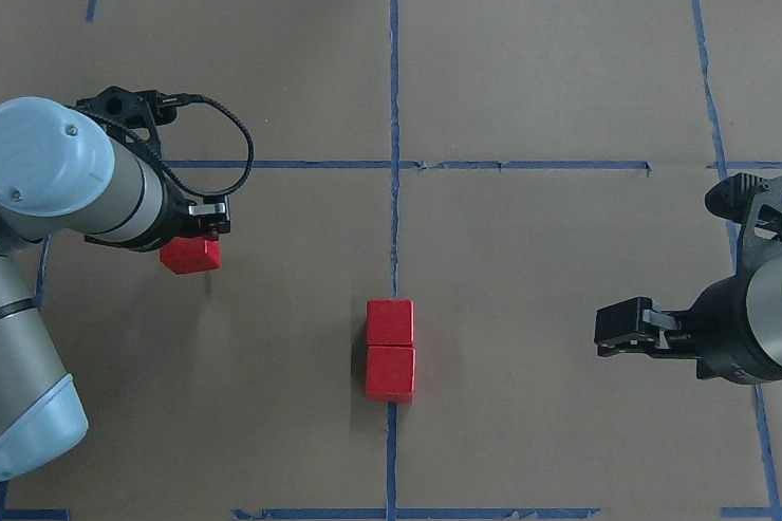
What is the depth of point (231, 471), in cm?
77.0
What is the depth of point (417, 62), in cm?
94.7
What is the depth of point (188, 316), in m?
0.828
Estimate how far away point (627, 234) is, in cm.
86.7
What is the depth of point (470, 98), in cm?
93.1
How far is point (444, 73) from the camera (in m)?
0.944
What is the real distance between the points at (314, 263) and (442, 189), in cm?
17.7
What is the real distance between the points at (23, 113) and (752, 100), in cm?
82.9
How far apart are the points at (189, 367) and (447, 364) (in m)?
0.283
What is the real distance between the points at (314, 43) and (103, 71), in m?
0.270
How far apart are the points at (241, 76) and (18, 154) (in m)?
0.500
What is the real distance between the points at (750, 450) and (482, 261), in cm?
35.0
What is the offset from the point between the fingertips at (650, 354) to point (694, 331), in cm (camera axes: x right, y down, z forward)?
-0.7, -3.2, -11.8
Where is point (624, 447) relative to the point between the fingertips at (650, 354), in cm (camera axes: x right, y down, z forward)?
2.2, 12.0, 15.4
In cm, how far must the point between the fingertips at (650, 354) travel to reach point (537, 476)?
21.6
